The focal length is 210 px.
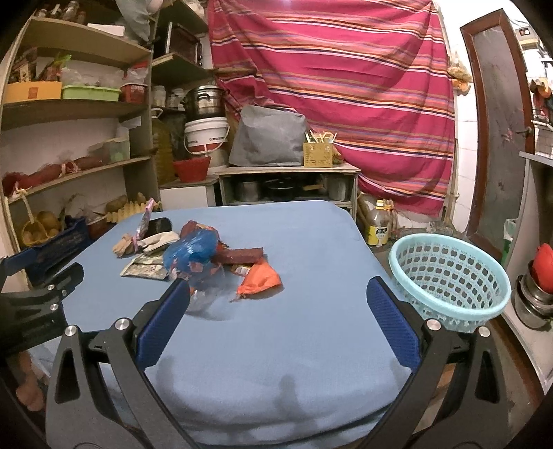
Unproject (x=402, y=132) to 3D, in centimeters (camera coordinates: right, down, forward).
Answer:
(90.0, -62.8, 124.0)

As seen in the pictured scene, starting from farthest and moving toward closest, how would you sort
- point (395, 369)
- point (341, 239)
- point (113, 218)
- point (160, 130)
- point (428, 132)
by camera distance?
point (428, 132) > point (160, 130) > point (113, 218) > point (341, 239) > point (395, 369)

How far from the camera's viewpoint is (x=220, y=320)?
0.236 meters

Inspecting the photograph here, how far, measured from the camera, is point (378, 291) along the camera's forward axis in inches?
3.57

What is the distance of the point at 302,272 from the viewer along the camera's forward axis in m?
0.328

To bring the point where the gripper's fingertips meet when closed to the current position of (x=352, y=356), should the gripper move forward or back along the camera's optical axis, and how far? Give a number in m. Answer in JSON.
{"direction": "forward", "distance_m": 0.046}

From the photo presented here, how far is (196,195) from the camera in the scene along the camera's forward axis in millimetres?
1073

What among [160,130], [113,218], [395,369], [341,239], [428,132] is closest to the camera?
[395,369]

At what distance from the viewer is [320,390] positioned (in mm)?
145

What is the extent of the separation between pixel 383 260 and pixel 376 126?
2.956ft

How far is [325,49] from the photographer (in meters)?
1.044

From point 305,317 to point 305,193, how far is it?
104.2cm

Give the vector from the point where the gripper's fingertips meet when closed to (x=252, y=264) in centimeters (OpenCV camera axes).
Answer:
(-4.0, 3.4, 20.8)

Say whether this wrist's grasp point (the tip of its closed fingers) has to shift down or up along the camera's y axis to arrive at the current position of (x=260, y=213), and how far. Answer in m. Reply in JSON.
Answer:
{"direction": "up", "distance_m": 0.054}

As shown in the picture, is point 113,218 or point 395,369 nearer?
point 395,369

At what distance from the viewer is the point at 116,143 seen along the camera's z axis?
2.484 ft

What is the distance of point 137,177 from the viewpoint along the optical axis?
1.034 metres

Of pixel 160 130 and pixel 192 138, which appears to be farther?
pixel 192 138

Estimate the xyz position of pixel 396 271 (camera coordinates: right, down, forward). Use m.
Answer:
(0.170, 0.072, 0.262)

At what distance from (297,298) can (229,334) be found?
0.103 m

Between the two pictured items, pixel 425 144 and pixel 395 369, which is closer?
pixel 395 369

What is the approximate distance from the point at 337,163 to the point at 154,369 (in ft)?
4.140

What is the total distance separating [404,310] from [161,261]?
38.4 centimetres

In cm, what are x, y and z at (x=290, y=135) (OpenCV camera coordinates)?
(7.5, -45.7, 108.4)

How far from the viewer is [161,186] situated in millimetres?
1108

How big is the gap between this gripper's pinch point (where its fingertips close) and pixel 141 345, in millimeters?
90

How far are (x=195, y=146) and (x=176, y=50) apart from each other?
714 millimetres
